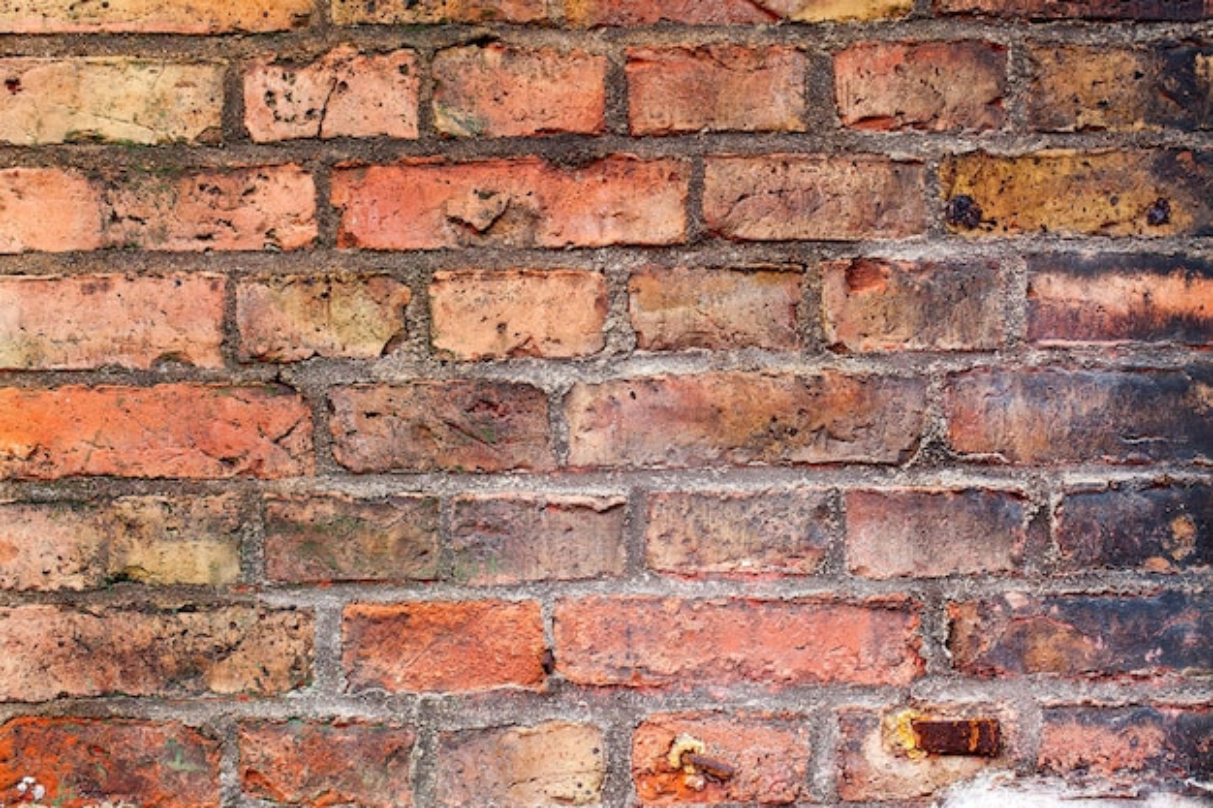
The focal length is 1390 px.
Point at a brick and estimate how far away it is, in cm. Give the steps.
Position in the image: (737, 644)
Edges: (559, 640), (915, 644)
Size in pixels = √((915 − 559)² + (644 − 640)²) = 356 px
True size ≈ 22.0 cm
Depth = focal length × true size / size in pixels = 1390 × 22.0 / 356 = 85.9 cm
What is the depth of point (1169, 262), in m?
0.848
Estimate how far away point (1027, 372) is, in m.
0.852
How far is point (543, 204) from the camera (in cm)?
84.2
